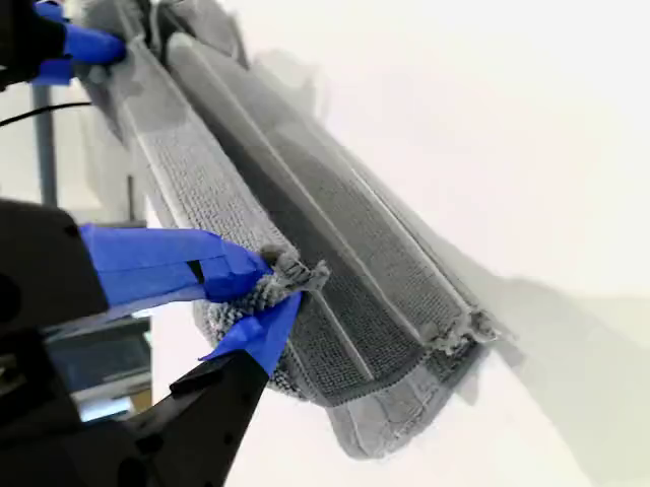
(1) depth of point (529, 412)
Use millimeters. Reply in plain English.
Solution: Seen from the camera, point (529, 412) lies at a depth of 168 mm.
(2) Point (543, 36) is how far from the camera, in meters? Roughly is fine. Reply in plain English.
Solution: Point (543, 36) has a depth from the camera of 0.14 m.
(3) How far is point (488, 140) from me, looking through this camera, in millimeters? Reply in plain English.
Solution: Point (488, 140) lies at roughly 160 mm from the camera.
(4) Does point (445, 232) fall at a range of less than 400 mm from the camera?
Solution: yes
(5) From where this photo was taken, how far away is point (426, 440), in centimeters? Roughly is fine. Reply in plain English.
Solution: Relative to the camera, point (426, 440) sits at a depth of 21 cm.
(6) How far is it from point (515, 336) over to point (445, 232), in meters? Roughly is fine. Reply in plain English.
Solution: Going straight from point (515, 336) to point (445, 232) covers 0.05 m.
